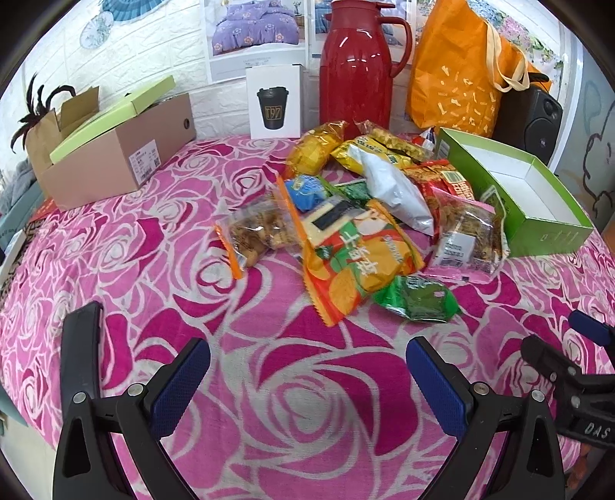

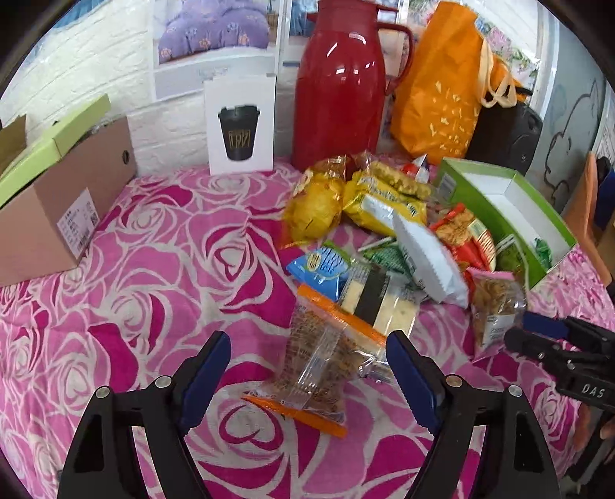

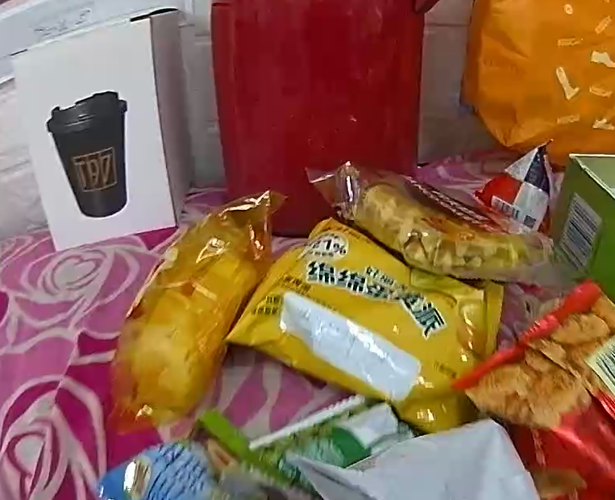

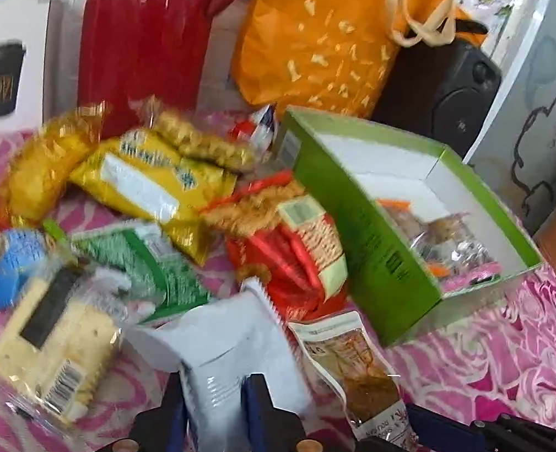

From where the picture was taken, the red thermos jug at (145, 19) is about 0.258m away.
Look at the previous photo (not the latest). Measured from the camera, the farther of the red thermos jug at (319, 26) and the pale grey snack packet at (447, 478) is the red thermos jug.
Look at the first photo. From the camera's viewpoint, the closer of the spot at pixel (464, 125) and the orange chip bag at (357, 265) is the orange chip bag at (357, 265).
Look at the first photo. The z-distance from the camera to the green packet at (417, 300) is 0.151m.
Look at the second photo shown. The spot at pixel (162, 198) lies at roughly 0.258m from the camera.
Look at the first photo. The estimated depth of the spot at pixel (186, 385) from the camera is 0.079m.
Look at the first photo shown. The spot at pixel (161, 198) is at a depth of 0.275m.
